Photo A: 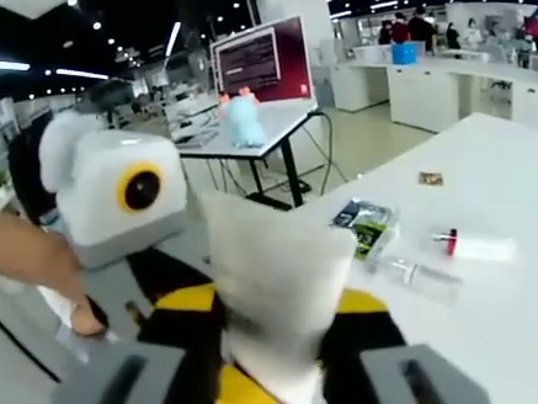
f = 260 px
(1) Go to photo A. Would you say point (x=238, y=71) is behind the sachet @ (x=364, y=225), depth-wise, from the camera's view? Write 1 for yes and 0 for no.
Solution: 1
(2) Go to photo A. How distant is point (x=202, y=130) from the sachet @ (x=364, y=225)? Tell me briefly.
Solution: Close to 48 cm.
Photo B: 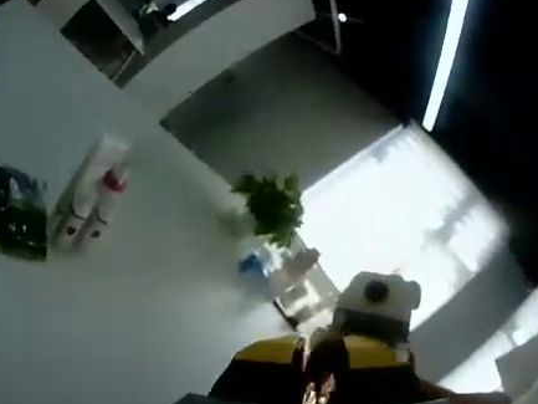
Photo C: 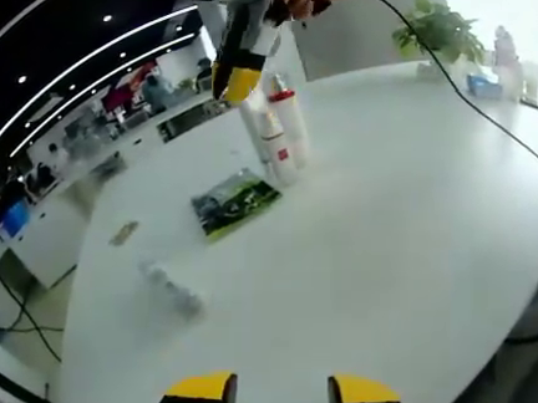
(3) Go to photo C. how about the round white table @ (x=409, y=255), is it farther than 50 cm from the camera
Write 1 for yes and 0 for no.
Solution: 0
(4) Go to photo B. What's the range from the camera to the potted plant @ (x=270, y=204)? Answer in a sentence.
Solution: Its depth is about 118 cm.
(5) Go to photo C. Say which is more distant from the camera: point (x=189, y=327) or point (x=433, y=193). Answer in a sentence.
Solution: Point (x=433, y=193) is the more distant one.
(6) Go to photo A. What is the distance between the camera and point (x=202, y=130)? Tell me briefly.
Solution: Roughly 67 cm.
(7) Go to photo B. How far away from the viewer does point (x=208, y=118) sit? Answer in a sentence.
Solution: It's roughly 324 cm from the lens.
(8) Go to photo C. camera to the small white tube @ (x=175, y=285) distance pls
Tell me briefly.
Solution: Maybe 25 cm.
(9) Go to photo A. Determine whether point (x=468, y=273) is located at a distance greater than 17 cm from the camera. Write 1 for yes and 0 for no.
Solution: 1
